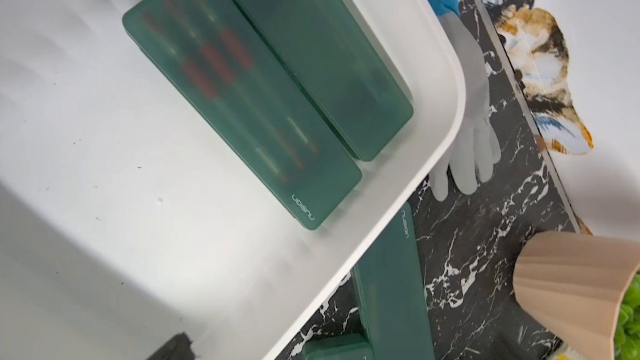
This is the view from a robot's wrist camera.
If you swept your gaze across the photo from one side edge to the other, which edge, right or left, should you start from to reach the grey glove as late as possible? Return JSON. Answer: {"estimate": "left"}
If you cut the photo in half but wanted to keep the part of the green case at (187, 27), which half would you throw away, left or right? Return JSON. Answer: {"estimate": "right"}
